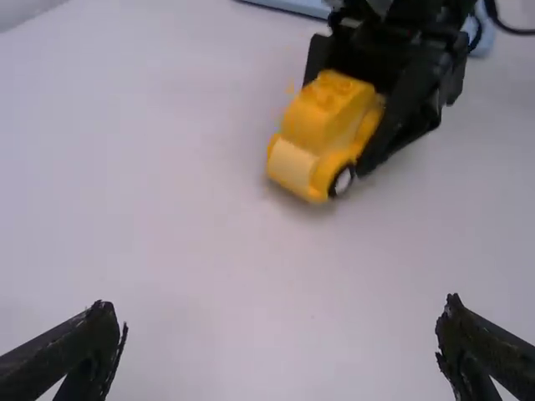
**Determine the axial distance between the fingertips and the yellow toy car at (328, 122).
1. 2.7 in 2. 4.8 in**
2

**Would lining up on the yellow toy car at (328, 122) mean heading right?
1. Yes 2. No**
1

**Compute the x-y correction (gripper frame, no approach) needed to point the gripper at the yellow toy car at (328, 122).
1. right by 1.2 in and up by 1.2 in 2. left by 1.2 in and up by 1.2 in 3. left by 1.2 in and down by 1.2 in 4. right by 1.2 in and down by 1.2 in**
1

